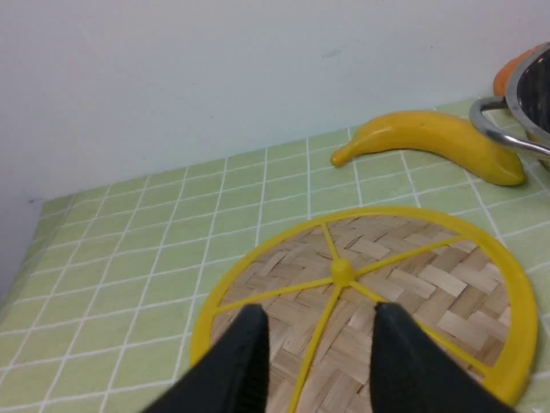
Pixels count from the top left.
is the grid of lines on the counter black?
No, the lines between the tiles are white.

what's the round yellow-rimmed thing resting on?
the green tiled surface

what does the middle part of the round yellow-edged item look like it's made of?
It looks like woven straw or bamboo strips.

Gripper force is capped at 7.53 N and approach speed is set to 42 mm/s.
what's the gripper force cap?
7.53 N

How far into the scene is the yellow banana at (432, 143), counting from the camera?
46.7 cm

